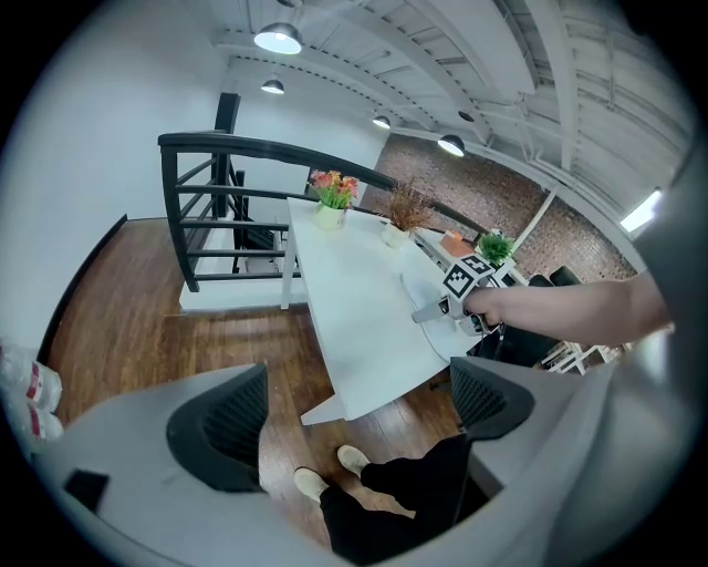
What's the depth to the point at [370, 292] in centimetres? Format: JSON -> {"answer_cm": 42}
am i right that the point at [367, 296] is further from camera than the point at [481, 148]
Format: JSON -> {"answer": false}
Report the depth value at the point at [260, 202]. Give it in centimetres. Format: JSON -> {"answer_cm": 415}
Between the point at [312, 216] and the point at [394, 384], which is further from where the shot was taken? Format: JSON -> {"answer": "point at [312, 216]"}
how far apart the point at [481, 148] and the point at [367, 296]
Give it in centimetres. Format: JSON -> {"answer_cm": 506}
